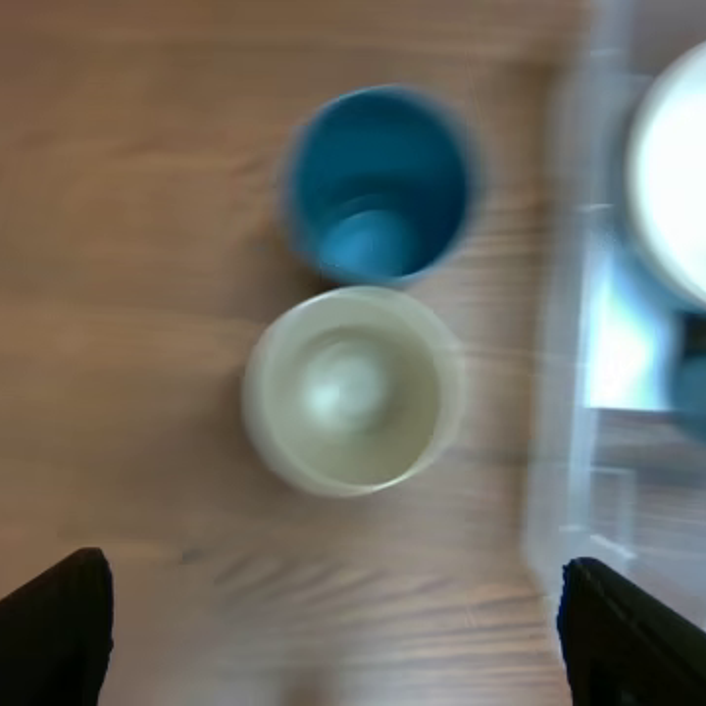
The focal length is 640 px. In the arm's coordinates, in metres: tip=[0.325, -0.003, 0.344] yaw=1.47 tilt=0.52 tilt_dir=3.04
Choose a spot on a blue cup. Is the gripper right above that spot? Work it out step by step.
Blue cup: at (381, 173)
Going straight down, the gripper lands at: (339, 450)
Offset right in the image: about 0.024 m
Offset up in the image: about 0.163 m
Image right, in the arm's axes = (cos(yaw), sin(yaw)) = (cos(1.47), sin(1.47)) = (0.101, 0.995)
Image up, in the arm's axes = (-sin(yaw), cos(yaw)) = (-0.995, 0.101)
Move = offset right * image right + offset up * image up = 0.024 * (0.101, 0.995) + 0.163 * (-0.995, 0.101) = (-0.160, 0.040) m
Target = tip + move = (0.325, -0.003) + (-0.160, 0.040) = (0.165, 0.037) m
Length of the move = sqrt((-0.160)^2 + 0.040^2) = 0.165 m
Lined up (within 0.02 m)? 0.165 >= 0.02, so no
